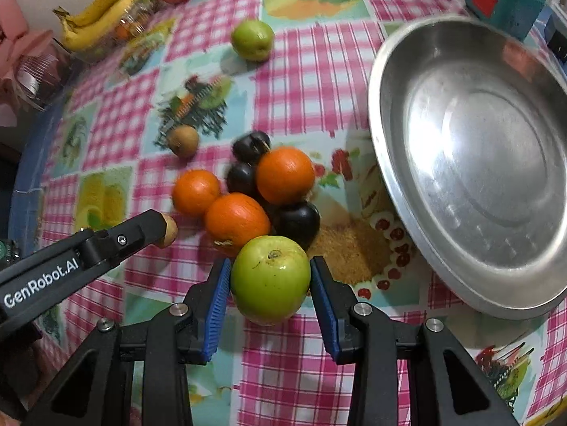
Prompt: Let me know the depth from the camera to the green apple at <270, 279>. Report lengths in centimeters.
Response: 10.0 cm.

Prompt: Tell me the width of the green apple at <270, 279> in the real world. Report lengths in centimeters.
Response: 3.6 cm.

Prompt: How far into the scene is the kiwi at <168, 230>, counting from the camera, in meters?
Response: 0.156 m.

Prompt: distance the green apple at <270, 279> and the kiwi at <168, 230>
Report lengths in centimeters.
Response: 8.8 cm.

